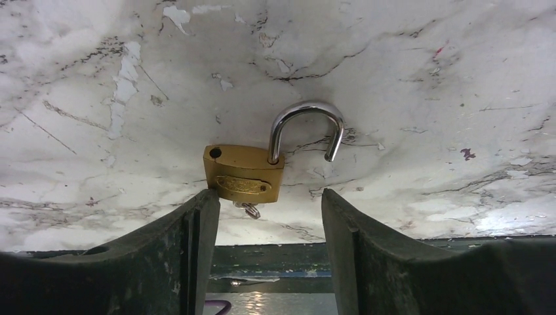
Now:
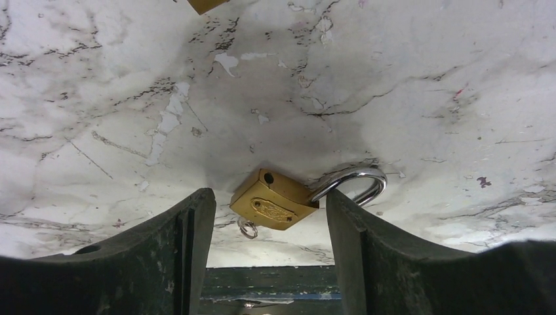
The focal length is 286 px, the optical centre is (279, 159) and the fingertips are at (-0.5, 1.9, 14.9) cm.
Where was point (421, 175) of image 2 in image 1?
[401, 147]
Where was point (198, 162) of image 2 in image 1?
[163, 134]
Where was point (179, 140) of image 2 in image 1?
[139, 110]
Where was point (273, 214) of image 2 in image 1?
[244, 188]
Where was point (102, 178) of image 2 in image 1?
[65, 153]
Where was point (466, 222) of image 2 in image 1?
[450, 197]
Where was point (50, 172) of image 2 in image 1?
[8, 148]
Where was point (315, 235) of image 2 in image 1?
[294, 212]
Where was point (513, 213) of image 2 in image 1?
[498, 188]
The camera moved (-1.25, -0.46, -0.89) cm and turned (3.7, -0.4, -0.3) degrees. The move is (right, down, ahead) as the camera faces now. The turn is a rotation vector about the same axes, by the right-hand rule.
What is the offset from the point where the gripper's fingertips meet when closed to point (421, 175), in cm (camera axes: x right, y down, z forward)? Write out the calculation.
In image 1: (401, 147)
Lens distortion: small
With the camera's turn undone = (401, 147) rotated by (-3.7, 0.4, 0.3) degrees = (403, 166)
Shift in x = 403 - 421 = -18 px
Pixels from centre = 403 - 279 = 124 px
Depth = (focal length · move right - pixels from centre · move ahead) / shift = (286 · (-1.25) - 124 · (-0.89)) / (-18) = (-357.5 - (-110.36)) / (-18) = -247.14 / (-18) = 13.7 cm
Right of the camera = (x - centre x) · depth / focal length = (421 - 279) · 13.7 / 286 = 6.8 cm
Down from the camera = (y - centre y) · depth / focal length = (175 - 159) · 13.7 / 286 = 0.8 cm
Offset = (right, down, depth) - fingertips = (6.8, 0.8, 13.7) - (-0.5, 1.9, 14.9) = (7.3, -1.1, -1.2) cm
Would closing now pinch that exact spot? no
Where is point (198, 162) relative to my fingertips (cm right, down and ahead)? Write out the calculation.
In image 1: (163, 134)
Lens distortion: small
With the camera's turn undone = (163, 134) rotated by (-3.7, 0.4, 0.3) degrees = (166, 152)
Shift in x = 166 - 198 = -32 px
Pixels from centre = 166 - 279 = -113 px
Depth = (focal length · move right - pixels from centre · move ahead) / shift = (286 · (-1.25) - (-113) · (-0.89)) / (-32) = (-357.5 - 100.57) / (-32) = -458.07 / (-32) = 14.3 cm
Right of the camera = (x - centre x) · depth / focal length = (198 - 279) · 14.3 / 286 = -4.0 cm
Down from the camera = (y - centre y) · depth / focal length = (162 - 159) · 14.3 / 286 = 0.2 cm
Offset = (right, down, depth) - fingertips = (-4.0, 0.2, 14.3) - (-0.5, 1.9, 14.9) = (-3.5, -1.7, -0.6) cm
Would closing now pinch that exact spot? maybe
